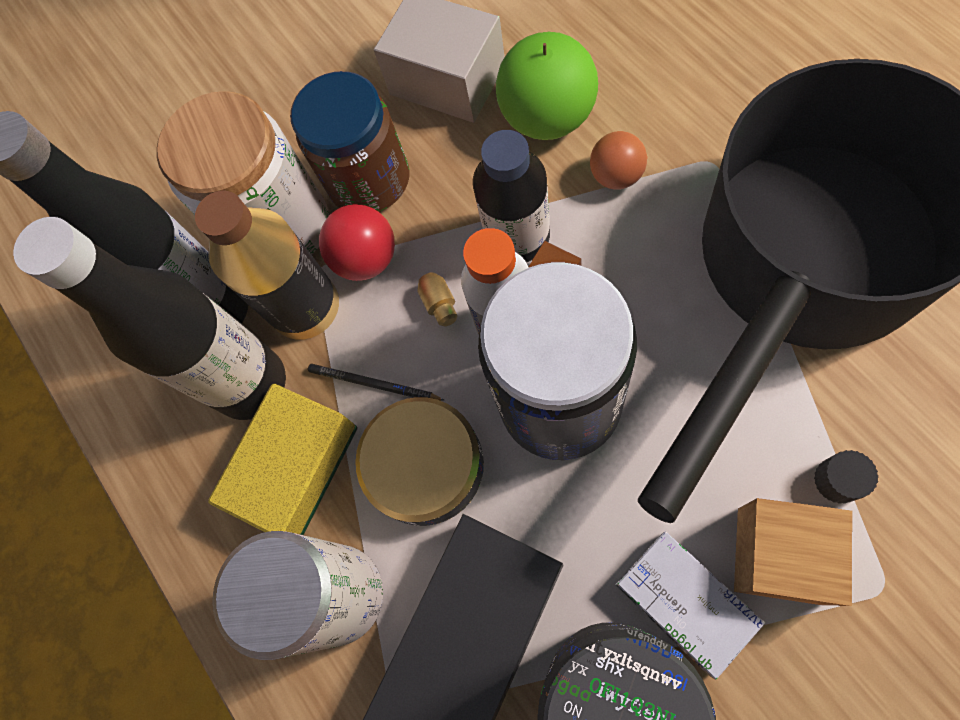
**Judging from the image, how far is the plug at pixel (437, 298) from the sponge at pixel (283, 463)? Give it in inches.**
approximately 6.3 inches

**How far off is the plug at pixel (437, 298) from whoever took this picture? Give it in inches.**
approximately 21.3 inches

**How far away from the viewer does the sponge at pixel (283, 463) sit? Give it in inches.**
approximately 19.7 inches

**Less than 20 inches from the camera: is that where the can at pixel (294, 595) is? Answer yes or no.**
yes

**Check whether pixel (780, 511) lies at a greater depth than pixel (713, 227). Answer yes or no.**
no

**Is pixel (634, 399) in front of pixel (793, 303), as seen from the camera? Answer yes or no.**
no

